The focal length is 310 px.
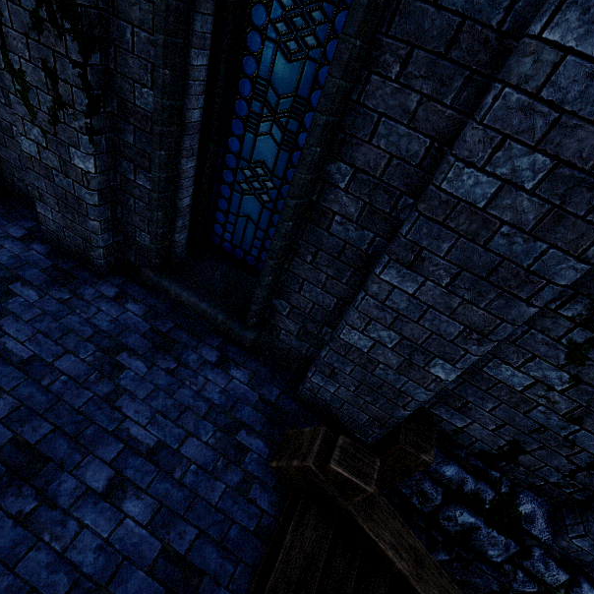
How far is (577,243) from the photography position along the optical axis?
1793 millimetres

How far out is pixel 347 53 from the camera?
1.77 meters

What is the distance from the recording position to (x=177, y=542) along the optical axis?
7.92ft

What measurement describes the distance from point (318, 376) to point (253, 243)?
1.66 m

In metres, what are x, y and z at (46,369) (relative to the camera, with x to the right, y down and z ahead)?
(-2.38, 0.69, 2.97)

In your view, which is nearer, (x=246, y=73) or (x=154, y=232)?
(x=246, y=73)

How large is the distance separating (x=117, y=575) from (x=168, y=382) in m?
1.52

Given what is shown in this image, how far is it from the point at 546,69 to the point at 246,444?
3.42 meters

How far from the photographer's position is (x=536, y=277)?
6.46ft

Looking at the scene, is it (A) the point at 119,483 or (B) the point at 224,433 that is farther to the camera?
(B) the point at 224,433

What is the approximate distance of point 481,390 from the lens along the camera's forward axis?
292cm

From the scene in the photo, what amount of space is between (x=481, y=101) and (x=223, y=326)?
2.86 meters

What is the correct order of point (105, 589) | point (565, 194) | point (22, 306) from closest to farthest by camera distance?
point (565, 194)
point (105, 589)
point (22, 306)

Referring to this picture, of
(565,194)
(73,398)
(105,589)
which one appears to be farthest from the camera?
(73,398)

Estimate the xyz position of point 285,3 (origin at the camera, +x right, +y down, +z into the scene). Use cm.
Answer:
(-9, -219, 234)

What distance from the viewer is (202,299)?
3.47m

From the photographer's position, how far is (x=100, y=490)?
2477 millimetres

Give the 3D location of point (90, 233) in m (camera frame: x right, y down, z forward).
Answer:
(-2.37, -0.73, 3.58)

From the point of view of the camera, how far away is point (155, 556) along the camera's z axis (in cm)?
232

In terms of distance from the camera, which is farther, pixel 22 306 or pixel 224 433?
pixel 22 306

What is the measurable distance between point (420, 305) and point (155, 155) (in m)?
2.49

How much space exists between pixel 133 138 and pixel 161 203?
27.2 inches

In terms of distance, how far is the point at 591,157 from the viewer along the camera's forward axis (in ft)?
5.20
